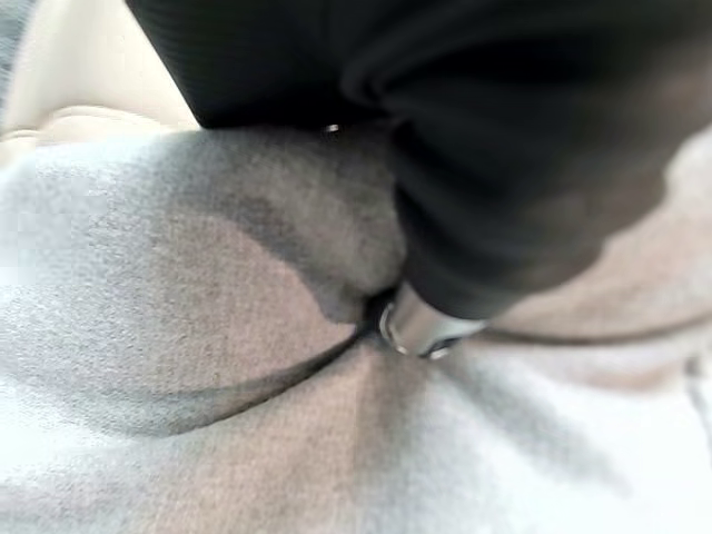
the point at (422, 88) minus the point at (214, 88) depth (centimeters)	-2.3
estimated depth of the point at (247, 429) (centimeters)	8.5
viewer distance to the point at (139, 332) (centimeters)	7.8
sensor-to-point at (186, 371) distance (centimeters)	8.0
